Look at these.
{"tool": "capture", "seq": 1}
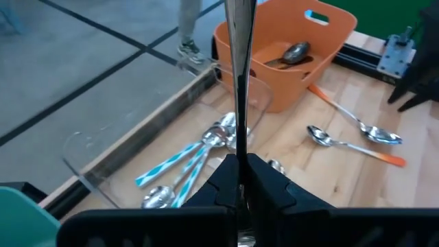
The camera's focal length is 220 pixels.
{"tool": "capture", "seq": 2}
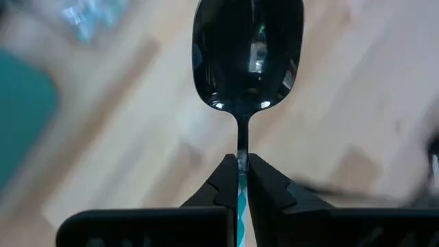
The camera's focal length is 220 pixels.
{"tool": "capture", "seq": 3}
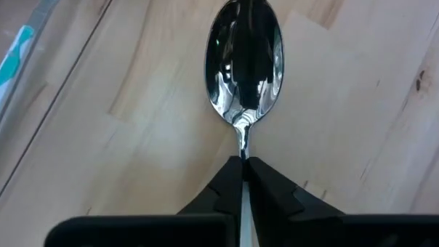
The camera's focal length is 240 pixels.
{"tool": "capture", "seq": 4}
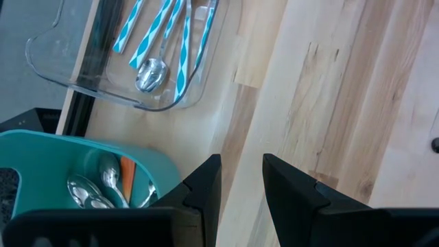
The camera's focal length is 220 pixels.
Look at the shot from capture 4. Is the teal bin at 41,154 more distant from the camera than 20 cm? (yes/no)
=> Yes
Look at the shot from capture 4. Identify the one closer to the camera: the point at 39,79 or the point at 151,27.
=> The point at 151,27
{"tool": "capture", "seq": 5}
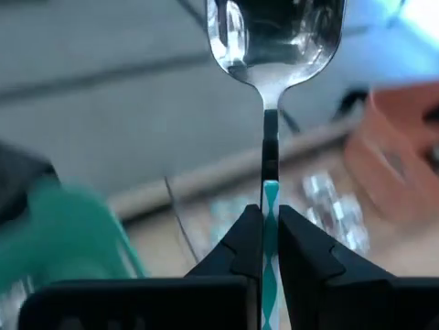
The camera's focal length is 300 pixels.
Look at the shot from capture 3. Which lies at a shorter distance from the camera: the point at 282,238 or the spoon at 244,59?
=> The point at 282,238
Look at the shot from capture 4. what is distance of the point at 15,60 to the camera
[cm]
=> 125.4 cm
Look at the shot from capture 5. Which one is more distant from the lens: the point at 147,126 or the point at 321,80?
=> The point at 321,80
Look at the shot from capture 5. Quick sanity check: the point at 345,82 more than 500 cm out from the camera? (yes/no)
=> No
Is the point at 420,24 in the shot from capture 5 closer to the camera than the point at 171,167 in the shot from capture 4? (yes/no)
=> No
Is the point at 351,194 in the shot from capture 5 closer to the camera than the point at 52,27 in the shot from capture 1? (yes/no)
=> Yes
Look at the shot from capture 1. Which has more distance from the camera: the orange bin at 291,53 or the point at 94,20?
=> The point at 94,20
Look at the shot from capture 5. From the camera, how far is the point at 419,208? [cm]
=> 35.2 cm
